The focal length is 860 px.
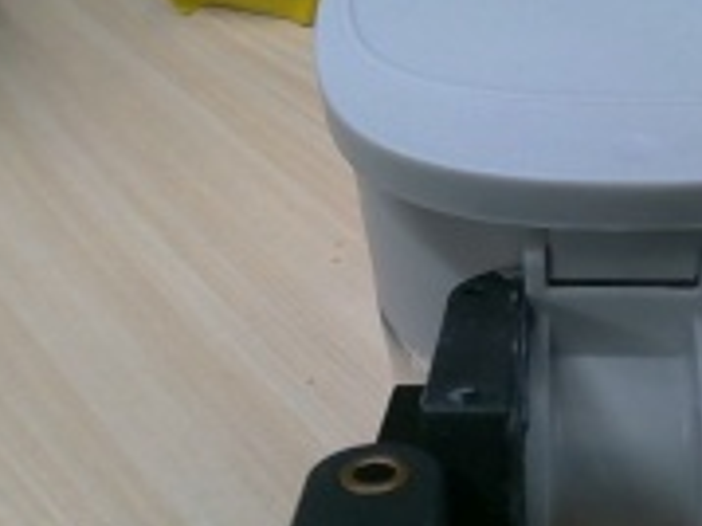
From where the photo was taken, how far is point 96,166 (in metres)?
0.279

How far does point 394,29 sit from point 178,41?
0.242 meters

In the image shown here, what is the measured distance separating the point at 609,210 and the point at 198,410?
0.152 m

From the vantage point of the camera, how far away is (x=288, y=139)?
0.274 meters

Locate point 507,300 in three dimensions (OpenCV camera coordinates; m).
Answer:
(0.016, 0.004, 0.087)

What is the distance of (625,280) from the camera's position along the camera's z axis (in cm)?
8.7

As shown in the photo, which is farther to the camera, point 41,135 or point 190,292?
point 41,135

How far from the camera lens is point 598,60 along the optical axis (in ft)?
0.275

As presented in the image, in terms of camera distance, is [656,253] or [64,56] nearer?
[656,253]

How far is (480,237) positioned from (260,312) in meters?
0.144

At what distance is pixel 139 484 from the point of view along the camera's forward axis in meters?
0.201

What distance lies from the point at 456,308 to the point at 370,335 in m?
0.131

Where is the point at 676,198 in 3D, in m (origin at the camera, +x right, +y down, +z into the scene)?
(0.030, -0.006, 0.075)

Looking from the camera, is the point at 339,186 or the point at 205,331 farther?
the point at 339,186

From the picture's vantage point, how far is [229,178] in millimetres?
266

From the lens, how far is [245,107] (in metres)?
0.287

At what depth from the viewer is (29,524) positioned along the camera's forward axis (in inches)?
7.84

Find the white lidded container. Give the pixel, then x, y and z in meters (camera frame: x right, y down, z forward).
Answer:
[625, 100], at (0.027, -0.016, 0.080)
